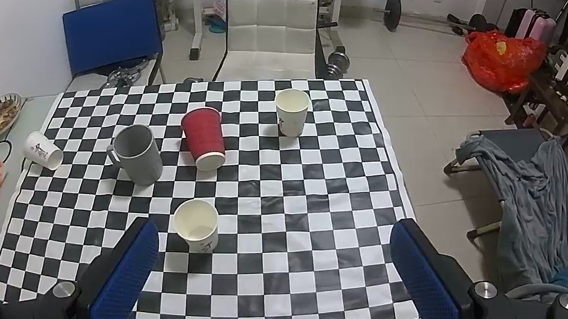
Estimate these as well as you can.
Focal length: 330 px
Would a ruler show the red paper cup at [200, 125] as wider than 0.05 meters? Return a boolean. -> true
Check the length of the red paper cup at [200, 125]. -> approx. 0.129 meters
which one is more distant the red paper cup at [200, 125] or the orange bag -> the orange bag
